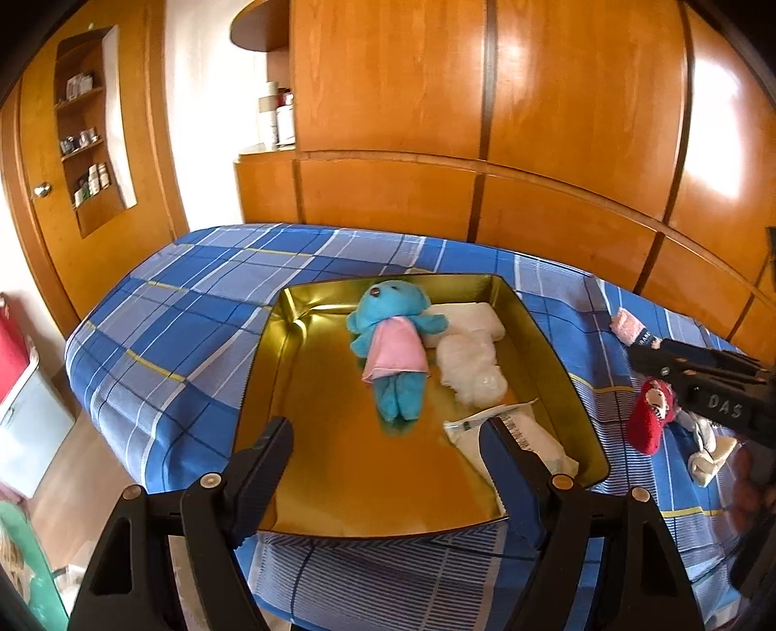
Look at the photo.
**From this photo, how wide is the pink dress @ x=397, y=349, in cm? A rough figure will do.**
5

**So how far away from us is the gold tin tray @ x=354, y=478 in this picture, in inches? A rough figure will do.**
9

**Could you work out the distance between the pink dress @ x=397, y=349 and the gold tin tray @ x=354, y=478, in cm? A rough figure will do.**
12

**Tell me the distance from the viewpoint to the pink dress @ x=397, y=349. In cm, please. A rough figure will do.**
27

